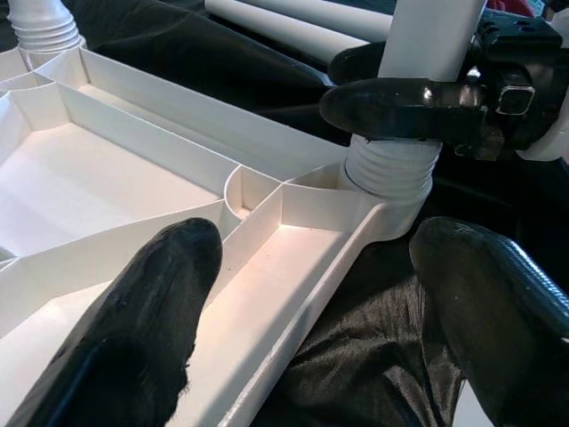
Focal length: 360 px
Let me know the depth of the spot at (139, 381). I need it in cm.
It's roughly 6 cm from the lens.
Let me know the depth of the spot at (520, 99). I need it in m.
0.14 m or so.
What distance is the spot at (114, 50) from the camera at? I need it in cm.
Maybe 34 cm.
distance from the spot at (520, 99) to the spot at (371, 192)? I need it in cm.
I'd say 8 cm.
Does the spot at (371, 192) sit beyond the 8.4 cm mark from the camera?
Yes.
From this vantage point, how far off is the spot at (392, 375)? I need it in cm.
Around 17 cm.
